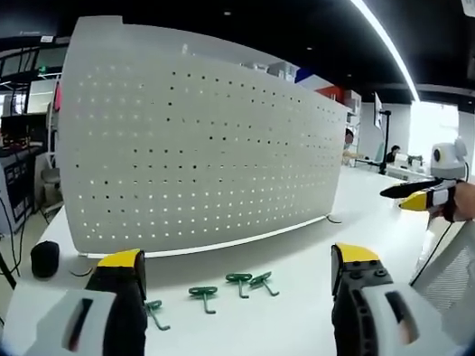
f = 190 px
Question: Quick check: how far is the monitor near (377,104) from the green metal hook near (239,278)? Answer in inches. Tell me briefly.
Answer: About 89.2 in, straight-line.

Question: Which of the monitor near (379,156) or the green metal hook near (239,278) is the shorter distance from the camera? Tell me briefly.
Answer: The closer one is the green metal hook.

